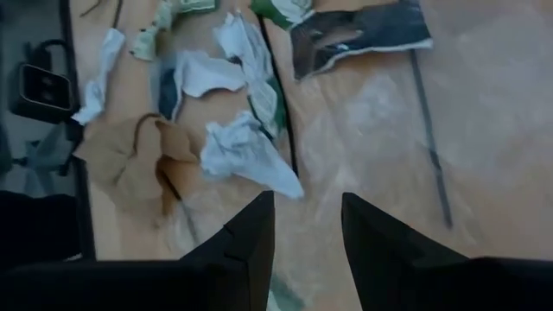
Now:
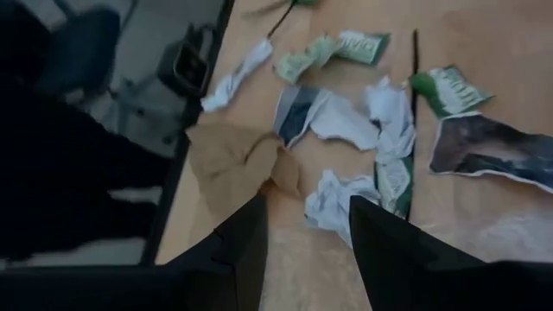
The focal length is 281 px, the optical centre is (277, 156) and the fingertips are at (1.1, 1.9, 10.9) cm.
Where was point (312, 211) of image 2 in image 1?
[205, 164]
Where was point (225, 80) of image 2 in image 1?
[89, 86]
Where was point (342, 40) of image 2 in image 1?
out of view
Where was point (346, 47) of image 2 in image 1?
[186, 1]
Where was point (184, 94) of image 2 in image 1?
[58, 120]
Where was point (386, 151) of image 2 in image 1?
[253, 80]
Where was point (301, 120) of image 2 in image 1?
[173, 89]
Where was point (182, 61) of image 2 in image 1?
[30, 84]
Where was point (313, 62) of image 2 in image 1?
[159, 29]
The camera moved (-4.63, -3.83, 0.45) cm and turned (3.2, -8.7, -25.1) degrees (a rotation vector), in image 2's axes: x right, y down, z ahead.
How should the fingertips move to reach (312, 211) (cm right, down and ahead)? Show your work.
In image 1: (205, 164)
Lens distortion: small
Without the rotation = (205, 164) rotated by (-3.2, 8.7, 25.1) degrees = (248, 157)
Parallax in x = 248 - 312 = -64 px
Pixels from centre = 248 - 277 = -29 px
Depth = (focal length * move right - pixels from centre * move ahead) / parallax = (281 * (-4.63) - (-29) * 0.45) / (-64) = (-1301.03 - (-13.05)) / (-64) = -1287.98 / (-64) = 20.1 cm
Right of the camera = (x - centre x) * depth / focal length = (312 - 277) * 20.1 / 281 = 2.5 cm
Down from the camera = (y - centre y) * depth / focal length = (211 - 156) * 20.1 / 281 = 3.9 cm
From the fingertips = (right, down, depth) - fingertips = (2.5, 3.9, 20.1) - (1.1, 1.9, 10.9) = (1.4, 2.0, 9.2) cm
Between the fingers? no
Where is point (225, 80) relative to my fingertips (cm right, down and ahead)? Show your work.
In image 1: (89, 86)
Lens distortion: small
Without the rotation = (89, 86) rotated by (-3.2, 8.7, 25.1) degrees = (185, 49)
Parallax in x = 185 - 225 = -40 px
Pixels from centre = 185 - 277 = -92 px
Depth = (focal length * move right - pixels from centre * move ahead) / parallax = (281 * (-4.63) - (-92) * 0.45) / (-40) = (-1301.03 - (-41.4)) / (-40) = -1259.63 / (-40) = 31.5 cm
Right of the camera = (x - centre x) * depth / focal length = (225 - 277) * 31.5 / 281 = -5.8 cm
Down from the camera = (y - centre y) * depth / focal length = (80 - 156) * 31.5 / 281 = -8.5 cm
From the fingertips = (right, down, depth) - fingertips = (-5.8, -8.5, 31.5) - (1.1, 1.9, 10.9) = (-6.9, -10.4, 20.6) cm
Between the fingers? no
